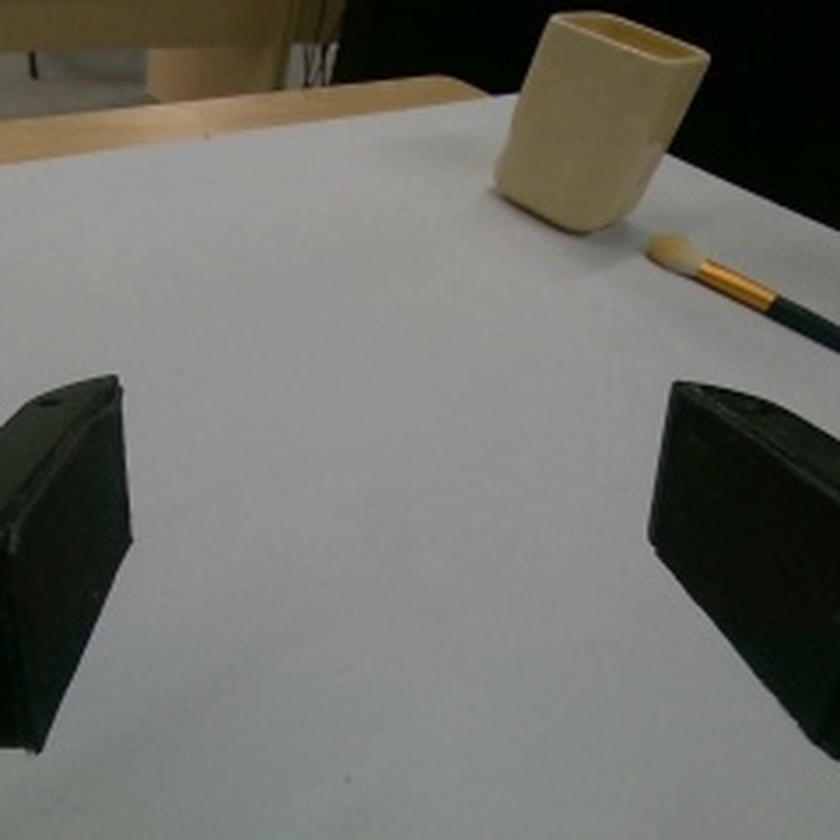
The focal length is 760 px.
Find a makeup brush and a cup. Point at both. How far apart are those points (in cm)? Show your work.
Makeup brush: pixel (673, 253), depth ≈ 47.1 cm
Cup: pixel (610, 85), depth ≈ 43.0 cm
Offset in the image plane ≈ 10.3 cm
Depth offset = 47.1 − 43.0 = 4.1 cm
Distance = √(offset in the image plane² + depth offset²) = √(10.3² + 4.1²) = 11.1 cm
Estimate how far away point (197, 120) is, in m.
0.549
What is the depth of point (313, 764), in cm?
19.7
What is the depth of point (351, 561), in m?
0.251
